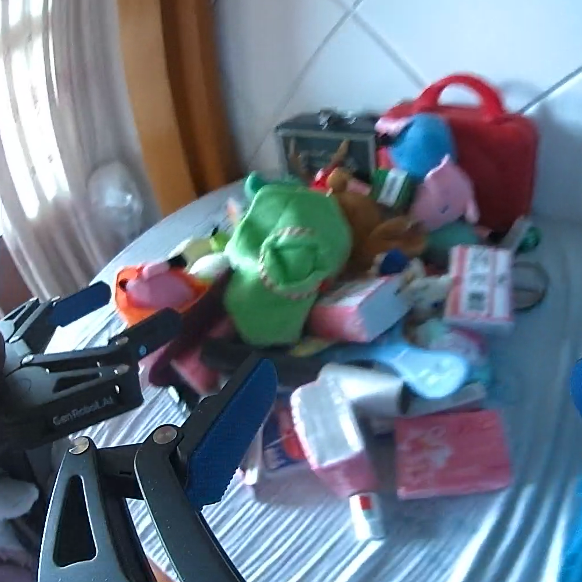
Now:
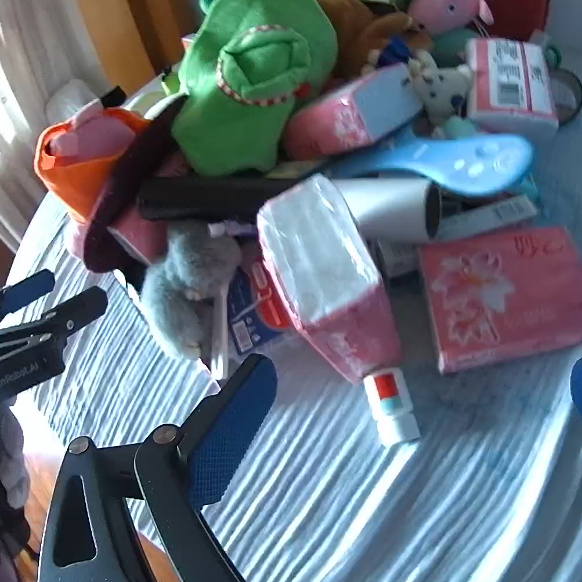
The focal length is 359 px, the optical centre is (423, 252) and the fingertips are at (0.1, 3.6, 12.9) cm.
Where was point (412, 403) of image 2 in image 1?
[381, 515]
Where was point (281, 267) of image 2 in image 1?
[306, 432]
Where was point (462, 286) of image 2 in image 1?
[419, 449]
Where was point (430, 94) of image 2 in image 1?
[416, 301]
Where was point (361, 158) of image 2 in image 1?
[362, 349]
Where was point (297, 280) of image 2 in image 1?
[315, 442]
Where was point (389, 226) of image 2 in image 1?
[375, 408]
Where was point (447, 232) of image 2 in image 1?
[416, 409]
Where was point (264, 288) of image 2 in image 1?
[288, 429]
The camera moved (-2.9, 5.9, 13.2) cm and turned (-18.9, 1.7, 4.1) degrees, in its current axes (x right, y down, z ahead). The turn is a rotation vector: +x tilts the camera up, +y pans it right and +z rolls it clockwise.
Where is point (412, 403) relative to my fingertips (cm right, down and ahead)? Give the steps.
In image 1: (381, 515)
Lens distortion: too large to triangulate
Depth ≈ 23.5 cm
Right of the camera ≈ -0.7 cm
Down from the camera ≈ 10.6 cm
From the fingertips = (right, down, depth) - fingertips = (-0.7, 10.6, 23.5) - (0.1, 3.6, 12.9) = (-0.8, 7.0, 10.6) cm
Between the fingers? no
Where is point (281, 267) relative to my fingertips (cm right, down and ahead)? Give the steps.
In image 1: (306, 432)
Lens distortion: too large to triangulate
Depth ≈ 16.8 cm
Right of the camera ≈ -7.0 cm
Down from the camera ≈ 0.7 cm
From the fingertips = (right, down, depth) - fingertips = (-7.0, 0.7, 16.8) - (0.1, 3.6, 12.9) = (-7.1, -2.9, 3.9) cm
Between the fingers? no
